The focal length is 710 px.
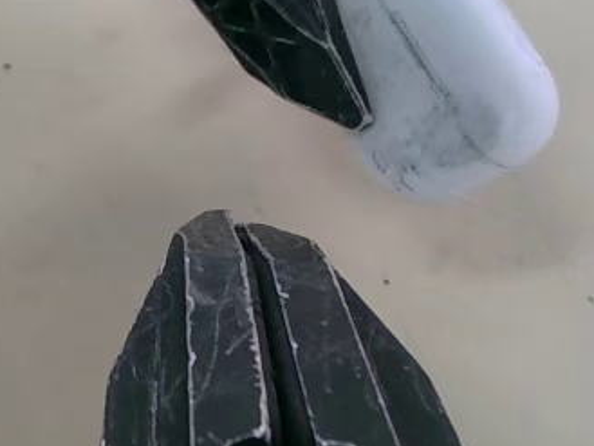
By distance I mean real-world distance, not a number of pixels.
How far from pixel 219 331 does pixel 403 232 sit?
0.464ft

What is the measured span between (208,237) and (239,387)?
2.2 centimetres

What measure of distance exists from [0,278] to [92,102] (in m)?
0.06

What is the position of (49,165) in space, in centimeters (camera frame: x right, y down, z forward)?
(-7.7, -1.8, 21.1)

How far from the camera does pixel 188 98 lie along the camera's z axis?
217mm

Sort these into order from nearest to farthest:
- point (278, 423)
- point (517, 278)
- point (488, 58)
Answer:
point (278, 423) < point (488, 58) < point (517, 278)

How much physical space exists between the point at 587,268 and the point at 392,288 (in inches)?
2.03

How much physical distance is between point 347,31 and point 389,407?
95 millimetres

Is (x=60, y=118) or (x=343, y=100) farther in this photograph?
(x=60, y=118)

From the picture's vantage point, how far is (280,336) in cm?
7.0

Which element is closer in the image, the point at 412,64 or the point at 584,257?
the point at 412,64

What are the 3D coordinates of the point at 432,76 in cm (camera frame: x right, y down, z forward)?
(2.5, -2.8, 13.7)

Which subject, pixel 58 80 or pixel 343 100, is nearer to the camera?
pixel 343 100

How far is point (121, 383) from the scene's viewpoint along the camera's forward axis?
2.64 inches

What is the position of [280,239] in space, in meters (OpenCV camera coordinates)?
(-0.002, 0.002, 0.083)

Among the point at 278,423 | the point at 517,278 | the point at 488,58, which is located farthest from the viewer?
the point at 517,278

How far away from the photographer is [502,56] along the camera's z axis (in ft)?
0.44

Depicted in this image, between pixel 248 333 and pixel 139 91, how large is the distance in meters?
0.17

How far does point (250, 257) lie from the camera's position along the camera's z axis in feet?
0.27

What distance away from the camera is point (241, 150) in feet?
0.69

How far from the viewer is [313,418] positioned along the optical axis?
0.06 metres

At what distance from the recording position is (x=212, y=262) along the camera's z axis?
0.08 meters

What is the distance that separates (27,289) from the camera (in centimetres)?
19.8
